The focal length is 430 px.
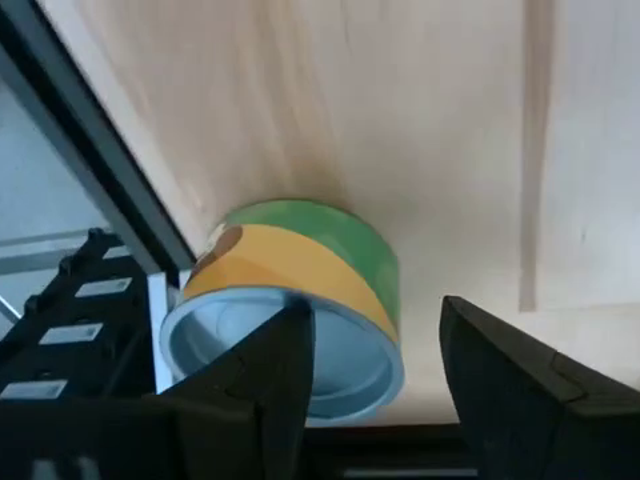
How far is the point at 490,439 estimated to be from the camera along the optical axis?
7.9cm

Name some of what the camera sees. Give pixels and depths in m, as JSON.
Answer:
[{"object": "green-and-yellow can", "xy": [306, 288], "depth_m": 0.091}]

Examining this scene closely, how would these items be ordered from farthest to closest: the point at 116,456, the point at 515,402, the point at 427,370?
1. the point at 427,370
2. the point at 515,402
3. the point at 116,456

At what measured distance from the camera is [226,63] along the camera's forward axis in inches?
3.65

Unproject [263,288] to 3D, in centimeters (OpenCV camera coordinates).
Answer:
(-1.2, 1.0, 9.0)

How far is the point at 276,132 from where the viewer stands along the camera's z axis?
102 millimetres

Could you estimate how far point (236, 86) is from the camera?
3.77 inches

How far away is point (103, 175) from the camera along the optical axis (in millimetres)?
116

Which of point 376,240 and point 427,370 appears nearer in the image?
point 376,240

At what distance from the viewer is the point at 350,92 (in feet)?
0.306

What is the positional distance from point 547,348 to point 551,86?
0.053 metres

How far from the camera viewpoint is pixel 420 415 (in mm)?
183

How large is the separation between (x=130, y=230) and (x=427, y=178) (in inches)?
3.27

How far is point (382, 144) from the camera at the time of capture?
101 mm

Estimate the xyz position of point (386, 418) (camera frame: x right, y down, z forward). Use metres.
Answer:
(0.029, 0.078, 0.188)

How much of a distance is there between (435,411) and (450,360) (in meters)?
0.095

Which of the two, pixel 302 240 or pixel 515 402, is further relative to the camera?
pixel 302 240

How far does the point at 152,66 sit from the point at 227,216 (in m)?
0.041
